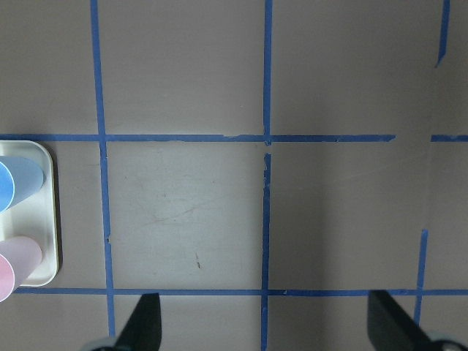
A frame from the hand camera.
Q: Measure the gap from the fingertips to the cup @ 20,252. [inches] Just the number.
A: 17.2
